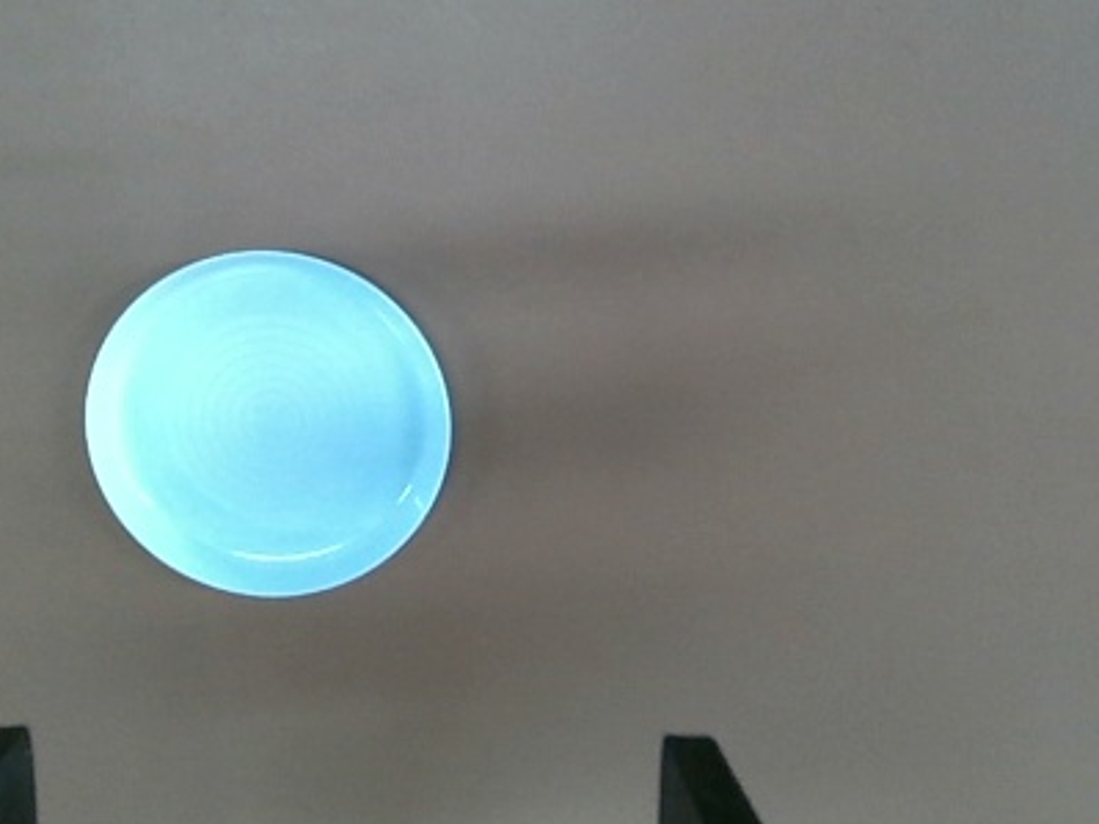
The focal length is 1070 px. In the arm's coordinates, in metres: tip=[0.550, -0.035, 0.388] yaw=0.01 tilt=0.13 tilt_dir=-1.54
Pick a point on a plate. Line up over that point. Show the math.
Plate: pixel (265, 398)
Where the gripper would land: (396, 308)
Gap right in the image ~ -0.068 m
Gap up in the image ~ -0.047 m
Image right, in the arm's axes = (cos(yaw), sin(yaw)) = (cos(0.01), sin(0.01)) = (1.000, 0.010)
Image up, in the arm's axes = (-sin(yaw), cos(yaw)) = (-0.010, 1.000)
Move = gap right * image right + gap up * image up = -0.068 * (1.000, 0.010) + (-0.047) * (-0.010, 1.000) = (-0.068, -0.048) m
Target = tip + move = (0.550, -0.035) + (-0.068, -0.048) = (0.482, -0.083) m
Length of the move = sqrt((-0.068)**2 + (-0.048)**2) = 0.083 m
Lined up before the move (within 0.02 m)? 0.083 >= 0.02, so no
